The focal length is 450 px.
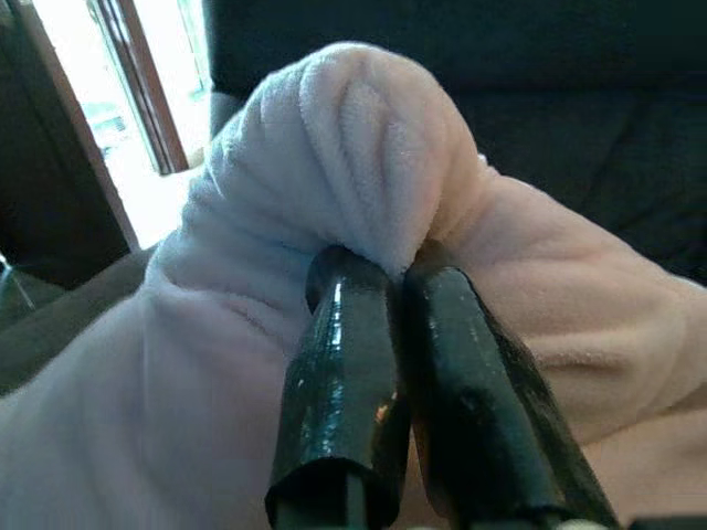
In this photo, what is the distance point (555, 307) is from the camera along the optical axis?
0.10 meters

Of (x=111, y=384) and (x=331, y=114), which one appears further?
(x=111, y=384)

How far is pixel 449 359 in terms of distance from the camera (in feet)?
0.20

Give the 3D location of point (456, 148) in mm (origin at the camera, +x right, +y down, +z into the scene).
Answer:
(23, -24, 98)

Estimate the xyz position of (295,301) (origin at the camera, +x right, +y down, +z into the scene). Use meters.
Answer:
(-0.014, 0.010, 0.107)

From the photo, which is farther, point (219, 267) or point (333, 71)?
point (219, 267)

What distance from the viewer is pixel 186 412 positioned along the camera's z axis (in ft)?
0.32

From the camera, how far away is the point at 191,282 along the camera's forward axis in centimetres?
11.7

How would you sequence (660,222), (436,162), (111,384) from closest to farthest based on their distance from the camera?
1. (436,162)
2. (111,384)
3. (660,222)

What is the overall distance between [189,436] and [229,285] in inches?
1.44

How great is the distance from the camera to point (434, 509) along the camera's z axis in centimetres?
6.3

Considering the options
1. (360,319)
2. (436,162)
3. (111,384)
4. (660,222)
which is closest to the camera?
(360,319)

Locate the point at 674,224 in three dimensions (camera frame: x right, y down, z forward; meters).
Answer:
(0.318, -0.034, 0.438)

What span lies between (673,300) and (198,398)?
4.45 inches

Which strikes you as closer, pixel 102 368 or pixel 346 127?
pixel 346 127

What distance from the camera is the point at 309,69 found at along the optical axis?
0.09m

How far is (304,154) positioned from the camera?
0.314 ft

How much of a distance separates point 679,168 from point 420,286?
0.47m

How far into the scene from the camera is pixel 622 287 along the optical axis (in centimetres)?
10.2

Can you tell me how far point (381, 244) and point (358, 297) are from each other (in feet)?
0.06

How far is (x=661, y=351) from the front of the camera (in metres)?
0.10

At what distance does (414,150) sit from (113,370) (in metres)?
0.09

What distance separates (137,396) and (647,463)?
119 millimetres
